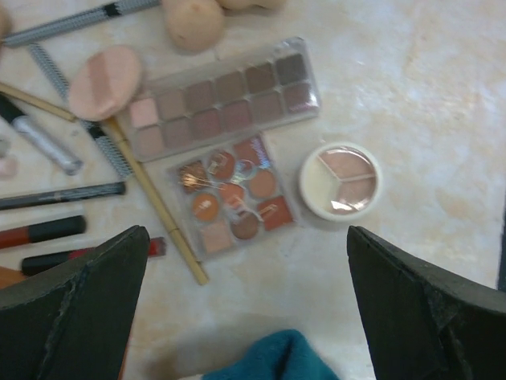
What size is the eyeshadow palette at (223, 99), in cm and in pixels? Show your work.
Actual span ≈ 13.3 cm
Opposite edges: (126, 127), (312, 74)
Span in pixels = √((312 − 126)² + (127 − 74)²) = 193 px
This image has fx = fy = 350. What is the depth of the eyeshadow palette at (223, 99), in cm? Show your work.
Depth = focal length × actual span ÷ span in pixels = 350 × 13.3 ÷ 193 = 24.1 cm
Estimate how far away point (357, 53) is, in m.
0.229
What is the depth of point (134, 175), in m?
0.245
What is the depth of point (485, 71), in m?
0.216
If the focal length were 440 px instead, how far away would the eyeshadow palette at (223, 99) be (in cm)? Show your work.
Depth = focal length × actual span ÷ span in pixels = 440 × 13.3 ÷ 193 = 30.3 cm
